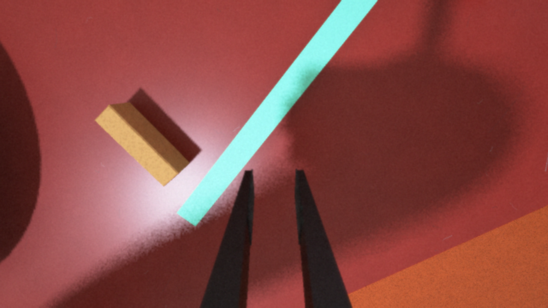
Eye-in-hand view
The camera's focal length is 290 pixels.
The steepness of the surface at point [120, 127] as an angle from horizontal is 0°.
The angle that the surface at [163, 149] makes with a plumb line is 0°.
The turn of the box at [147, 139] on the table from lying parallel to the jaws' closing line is 48°.
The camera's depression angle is 77°.
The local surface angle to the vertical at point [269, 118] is 90°.
